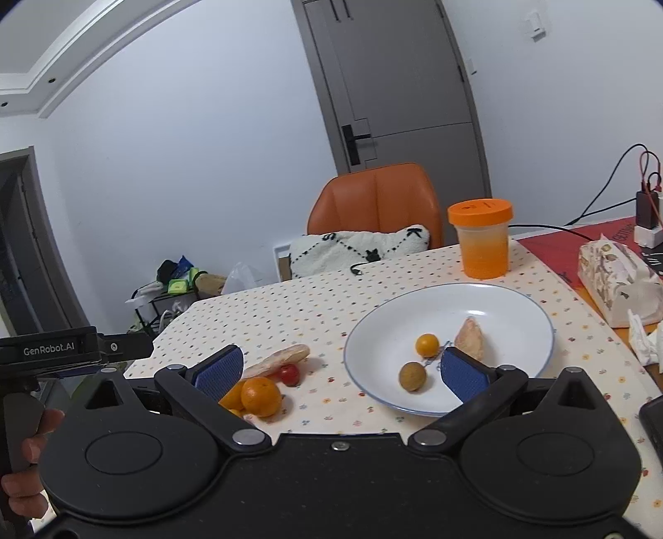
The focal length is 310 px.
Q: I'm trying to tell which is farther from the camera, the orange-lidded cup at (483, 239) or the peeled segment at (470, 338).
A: the orange-lidded cup
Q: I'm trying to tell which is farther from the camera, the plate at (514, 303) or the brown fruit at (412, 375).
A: the plate
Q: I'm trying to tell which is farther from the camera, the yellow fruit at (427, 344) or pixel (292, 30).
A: pixel (292, 30)
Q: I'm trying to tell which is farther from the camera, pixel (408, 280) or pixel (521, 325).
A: pixel (408, 280)
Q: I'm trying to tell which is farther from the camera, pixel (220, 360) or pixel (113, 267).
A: pixel (113, 267)
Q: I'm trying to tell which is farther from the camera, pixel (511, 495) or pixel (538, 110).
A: pixel (538, 110)
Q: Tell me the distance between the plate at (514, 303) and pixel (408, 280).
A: approx. 217 mm
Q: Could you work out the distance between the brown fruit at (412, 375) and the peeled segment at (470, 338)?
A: approx. 64 mm
